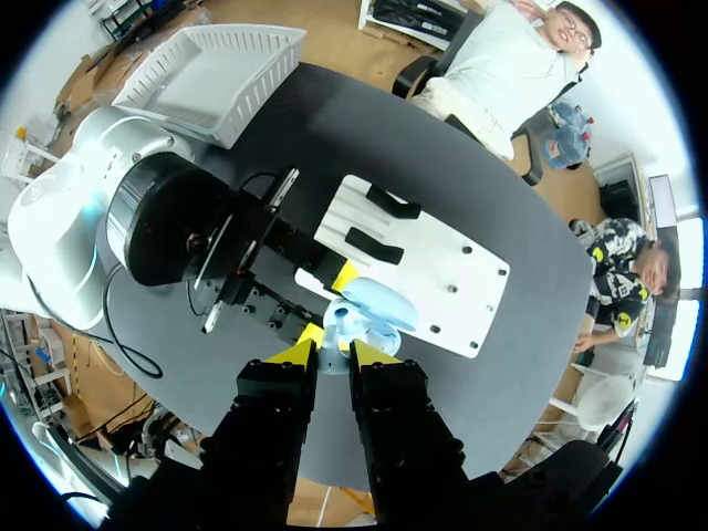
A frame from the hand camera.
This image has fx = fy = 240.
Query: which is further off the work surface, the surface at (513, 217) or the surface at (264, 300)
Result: The surface at (264, 300).
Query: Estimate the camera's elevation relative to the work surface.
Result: 299 mm.
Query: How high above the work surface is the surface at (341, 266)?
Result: 161 mm.
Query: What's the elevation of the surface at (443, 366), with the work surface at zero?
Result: 0 mm.
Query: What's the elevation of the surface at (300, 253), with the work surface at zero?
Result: 156 mm.
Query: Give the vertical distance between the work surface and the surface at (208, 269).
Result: 161 mm.
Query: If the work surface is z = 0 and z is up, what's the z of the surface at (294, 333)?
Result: 156 mm.
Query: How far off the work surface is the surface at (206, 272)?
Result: 161 mm.
